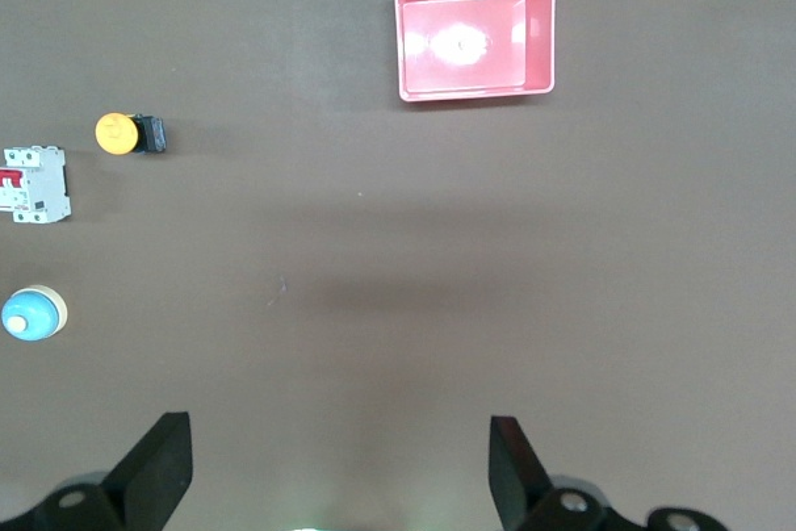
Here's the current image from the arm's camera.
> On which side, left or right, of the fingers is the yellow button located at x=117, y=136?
Left, as far as I can tell.
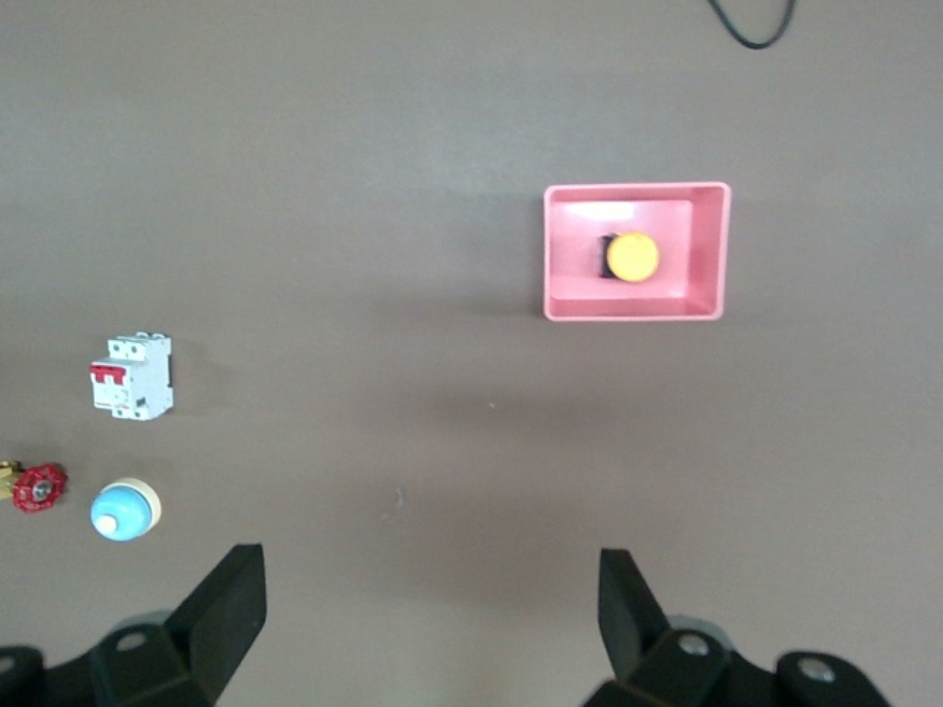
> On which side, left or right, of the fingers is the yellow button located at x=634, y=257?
Right, as far as I can tell.
